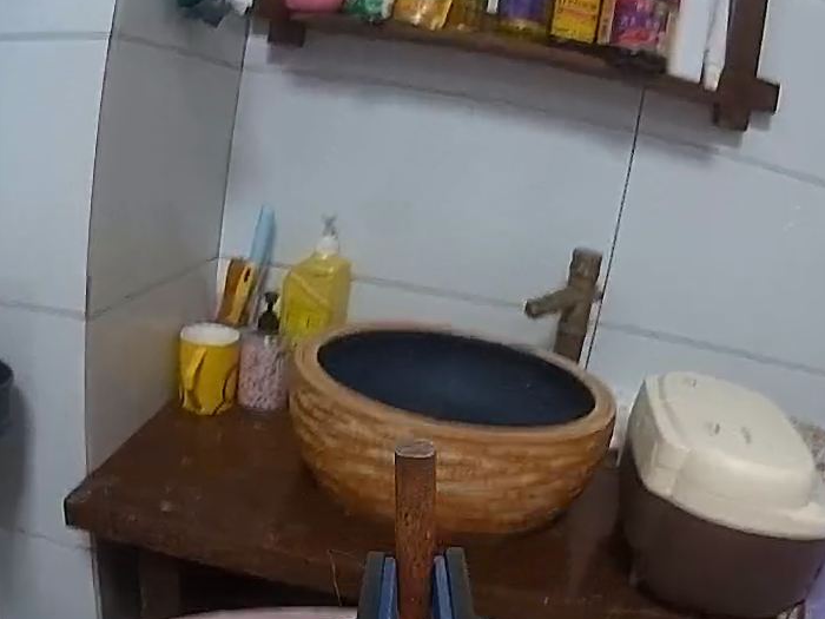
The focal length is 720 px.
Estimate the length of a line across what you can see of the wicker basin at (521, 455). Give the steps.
True size ~ 33.3 cm
Edges: (292, 399), (598, 465)
Apparent size = sqrt((598 - 292)**2 + (465 - 399)**2) = 313 px
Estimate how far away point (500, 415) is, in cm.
95.0
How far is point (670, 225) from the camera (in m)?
1.01
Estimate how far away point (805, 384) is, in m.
1.06
